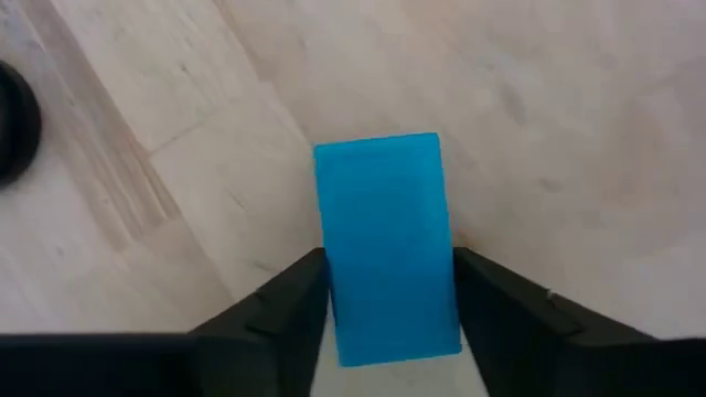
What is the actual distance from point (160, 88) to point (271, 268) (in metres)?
0.068

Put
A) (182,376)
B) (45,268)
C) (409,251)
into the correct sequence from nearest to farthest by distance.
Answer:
(182,376) → (409,251) → (45,268)

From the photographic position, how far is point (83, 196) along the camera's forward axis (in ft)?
0.381

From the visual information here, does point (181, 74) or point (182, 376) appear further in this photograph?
point (181, 74)

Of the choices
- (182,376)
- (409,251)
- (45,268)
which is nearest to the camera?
(182,376)

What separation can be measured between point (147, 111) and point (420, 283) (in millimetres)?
100

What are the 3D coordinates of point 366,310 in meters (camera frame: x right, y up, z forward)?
(0.003, -0.030, 0.097)

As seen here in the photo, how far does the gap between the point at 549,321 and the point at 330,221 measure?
0.184 feet

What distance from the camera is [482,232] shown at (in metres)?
0.114

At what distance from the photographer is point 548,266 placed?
114 mm

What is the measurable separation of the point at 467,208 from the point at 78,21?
0.451 ft

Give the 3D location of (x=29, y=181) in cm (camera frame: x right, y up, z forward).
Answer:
(-10.7, 0.6, 11.6)

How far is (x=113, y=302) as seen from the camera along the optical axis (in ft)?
0.387

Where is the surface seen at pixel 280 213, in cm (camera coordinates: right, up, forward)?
(-2.4, -0.4, 11.5)

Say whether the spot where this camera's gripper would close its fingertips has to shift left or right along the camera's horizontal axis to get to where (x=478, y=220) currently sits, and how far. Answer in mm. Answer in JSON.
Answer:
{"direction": "right", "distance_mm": 29}

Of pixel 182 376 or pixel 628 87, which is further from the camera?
pixel 628 87

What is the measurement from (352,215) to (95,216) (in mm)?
87

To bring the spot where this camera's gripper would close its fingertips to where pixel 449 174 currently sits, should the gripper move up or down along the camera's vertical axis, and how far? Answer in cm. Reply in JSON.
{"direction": "up", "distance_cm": 2.7}

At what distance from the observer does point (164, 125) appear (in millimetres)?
114

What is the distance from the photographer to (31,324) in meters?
0.119

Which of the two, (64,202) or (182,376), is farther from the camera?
(64,202)

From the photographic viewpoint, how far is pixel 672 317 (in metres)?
0.114

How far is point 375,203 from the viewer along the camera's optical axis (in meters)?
0.097

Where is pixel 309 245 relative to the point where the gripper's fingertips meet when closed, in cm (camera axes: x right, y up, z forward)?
(-2.5, 0.4, 0.6)

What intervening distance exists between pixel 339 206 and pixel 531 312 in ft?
0.171

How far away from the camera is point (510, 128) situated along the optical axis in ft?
0.367

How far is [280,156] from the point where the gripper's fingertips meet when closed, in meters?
0.047
